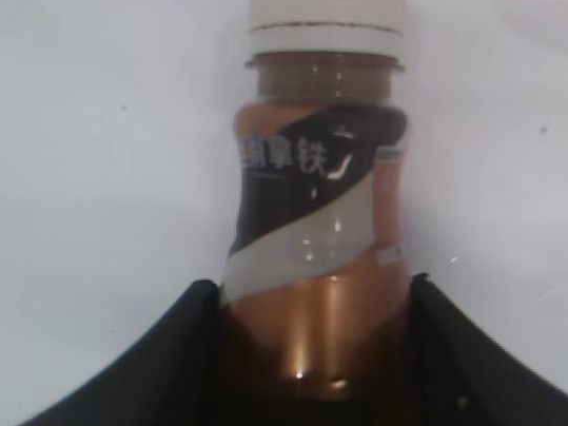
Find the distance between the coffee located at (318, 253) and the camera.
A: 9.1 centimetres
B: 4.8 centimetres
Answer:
A
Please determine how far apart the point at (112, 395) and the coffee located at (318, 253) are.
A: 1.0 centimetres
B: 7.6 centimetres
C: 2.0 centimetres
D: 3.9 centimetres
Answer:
D
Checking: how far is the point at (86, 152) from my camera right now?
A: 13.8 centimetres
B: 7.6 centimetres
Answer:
A
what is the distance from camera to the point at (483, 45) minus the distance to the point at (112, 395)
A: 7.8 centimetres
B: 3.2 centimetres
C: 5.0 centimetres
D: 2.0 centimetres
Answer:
C
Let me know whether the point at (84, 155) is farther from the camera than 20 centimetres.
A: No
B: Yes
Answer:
A
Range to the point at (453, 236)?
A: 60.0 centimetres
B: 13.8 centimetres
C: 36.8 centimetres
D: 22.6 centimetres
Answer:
B
